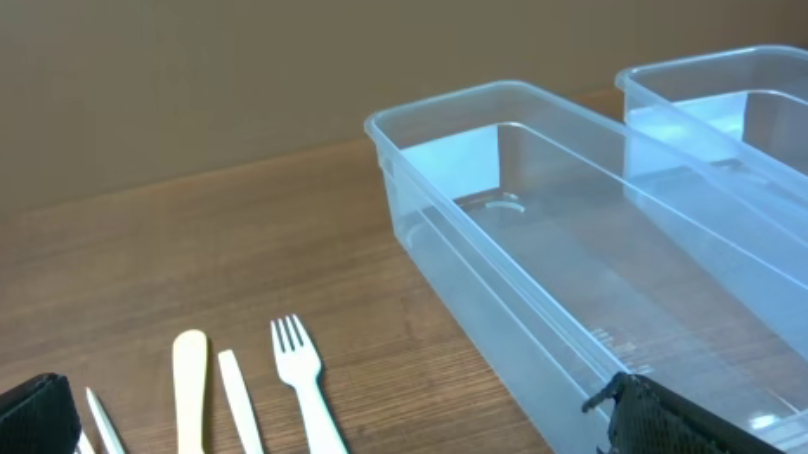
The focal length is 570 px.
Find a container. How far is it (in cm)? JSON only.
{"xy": [590, 253], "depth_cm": 39.7}
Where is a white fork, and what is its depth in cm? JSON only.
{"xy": [304, 364], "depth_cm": 34.7}
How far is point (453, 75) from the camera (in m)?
0.619
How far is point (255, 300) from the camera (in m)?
0.413
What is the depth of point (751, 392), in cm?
28.1
